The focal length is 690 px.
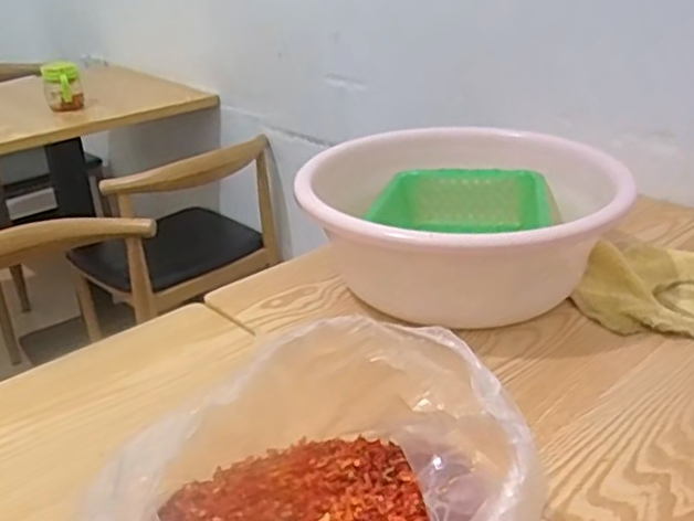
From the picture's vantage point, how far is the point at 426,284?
702 millimetres

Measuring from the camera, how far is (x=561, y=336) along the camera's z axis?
0.68 m

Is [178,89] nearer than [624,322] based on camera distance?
No

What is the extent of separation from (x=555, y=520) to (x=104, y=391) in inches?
16.05

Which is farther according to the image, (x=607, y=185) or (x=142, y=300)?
(x=142, y=300)

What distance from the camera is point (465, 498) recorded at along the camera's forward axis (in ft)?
1.34

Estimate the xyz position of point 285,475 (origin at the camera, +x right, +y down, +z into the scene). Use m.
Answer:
(-0.040, 0.139, 0.449)

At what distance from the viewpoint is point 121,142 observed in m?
2.47

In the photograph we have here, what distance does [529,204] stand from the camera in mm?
860

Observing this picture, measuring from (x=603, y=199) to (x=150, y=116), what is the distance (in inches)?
51.59

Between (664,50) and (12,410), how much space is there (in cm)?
112.6

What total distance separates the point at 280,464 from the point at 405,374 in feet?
0.37

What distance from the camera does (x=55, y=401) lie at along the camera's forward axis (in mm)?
633

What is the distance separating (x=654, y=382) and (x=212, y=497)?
40.2 cm

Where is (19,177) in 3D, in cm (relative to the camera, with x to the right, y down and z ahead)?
(-104.6, -26.6, 221.7)

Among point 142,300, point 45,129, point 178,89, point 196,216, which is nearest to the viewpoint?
point 142,300

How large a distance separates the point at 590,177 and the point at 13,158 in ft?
6.45

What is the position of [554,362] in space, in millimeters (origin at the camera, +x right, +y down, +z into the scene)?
(192, 95, 643)

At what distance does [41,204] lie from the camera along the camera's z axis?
2.25 metres

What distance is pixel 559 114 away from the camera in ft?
4.41

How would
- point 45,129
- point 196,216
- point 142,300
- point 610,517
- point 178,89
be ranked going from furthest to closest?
point 196,216 → point 178,89 → point 45,129 → point 142,300 → point 610,517

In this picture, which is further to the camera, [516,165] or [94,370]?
[516,165]

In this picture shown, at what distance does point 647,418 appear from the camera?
0.57 metres
